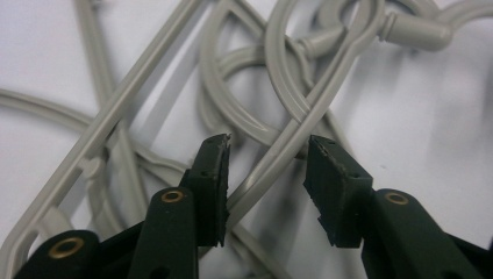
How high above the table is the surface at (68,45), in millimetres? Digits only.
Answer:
0
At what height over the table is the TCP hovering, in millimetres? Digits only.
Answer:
18
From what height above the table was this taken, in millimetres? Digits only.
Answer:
128
